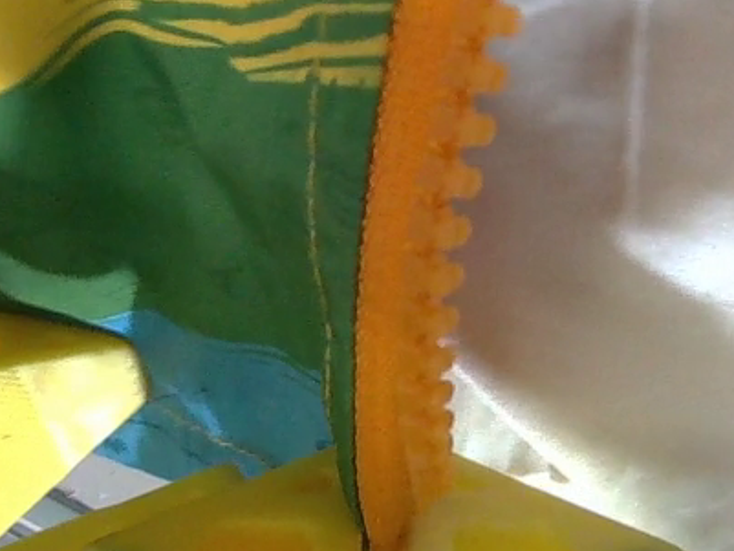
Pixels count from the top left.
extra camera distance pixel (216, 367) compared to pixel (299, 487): 3.7 cm
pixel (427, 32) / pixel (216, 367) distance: 7.2 cm
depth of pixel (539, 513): 7.4 cm
